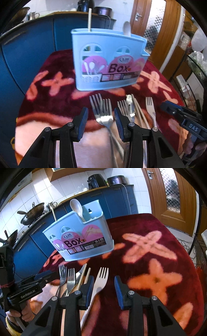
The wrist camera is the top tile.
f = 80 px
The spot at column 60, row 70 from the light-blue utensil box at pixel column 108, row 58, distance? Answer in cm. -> 18.6 centimeters
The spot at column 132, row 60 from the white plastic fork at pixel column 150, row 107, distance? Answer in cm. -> 12.5 centimeters
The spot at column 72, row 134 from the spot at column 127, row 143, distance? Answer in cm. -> 10.7 centimeters
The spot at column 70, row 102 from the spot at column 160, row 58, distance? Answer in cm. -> 166.5 centimeters
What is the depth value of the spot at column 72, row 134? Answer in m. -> 0.065 meters
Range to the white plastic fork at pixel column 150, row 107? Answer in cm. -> 17.3 centimeters
